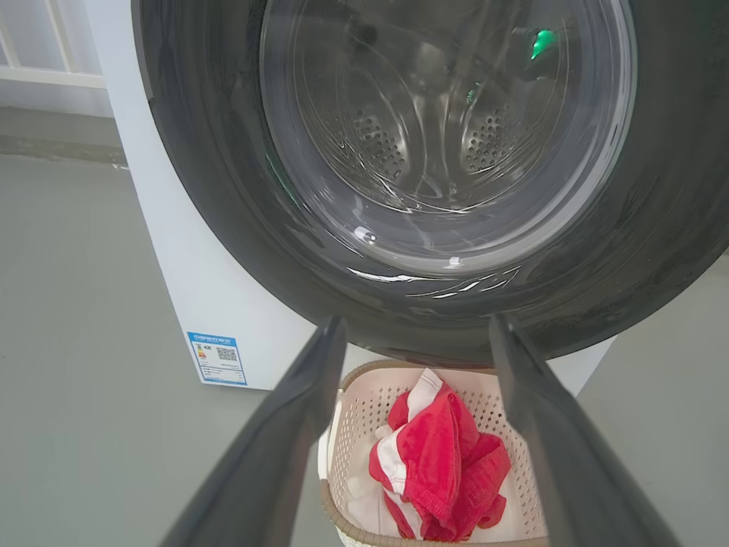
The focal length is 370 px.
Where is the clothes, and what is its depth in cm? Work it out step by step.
Position in the image: (433, 464)
Edges: (390, 513), (478, 430)
Size in pixels = sqrt((478 - 390)^2 + (513 - 430)^2) = 121 px
Real size ≈ 15.5 cm
Depth = focal length * real size / size in pixels = 370 * 15.5 / 121 = 47.4 cm
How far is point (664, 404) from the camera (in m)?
0.756
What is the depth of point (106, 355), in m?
0.579
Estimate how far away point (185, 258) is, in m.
0.440
